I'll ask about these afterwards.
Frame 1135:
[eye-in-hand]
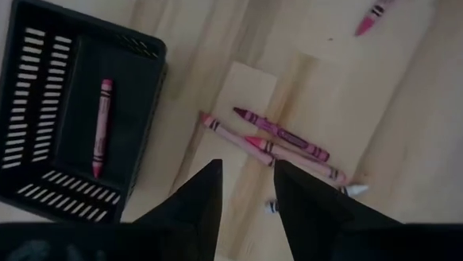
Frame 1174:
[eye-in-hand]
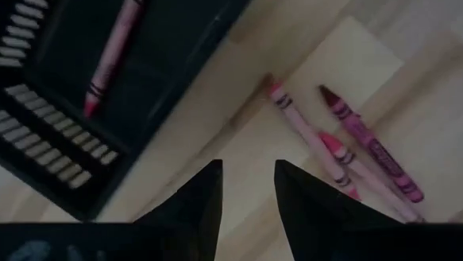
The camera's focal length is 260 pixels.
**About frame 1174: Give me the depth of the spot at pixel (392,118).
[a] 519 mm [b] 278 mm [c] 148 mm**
[c]

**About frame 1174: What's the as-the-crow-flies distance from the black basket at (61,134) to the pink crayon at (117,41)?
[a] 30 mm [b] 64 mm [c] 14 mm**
[b]

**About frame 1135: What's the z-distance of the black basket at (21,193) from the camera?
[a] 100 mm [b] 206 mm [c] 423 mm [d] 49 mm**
[b]

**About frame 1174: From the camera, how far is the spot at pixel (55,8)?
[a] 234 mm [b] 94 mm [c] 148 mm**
[c]

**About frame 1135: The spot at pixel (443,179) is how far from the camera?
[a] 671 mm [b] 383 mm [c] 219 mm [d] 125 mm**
[c]

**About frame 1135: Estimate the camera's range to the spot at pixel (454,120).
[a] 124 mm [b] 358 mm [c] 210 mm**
[c]

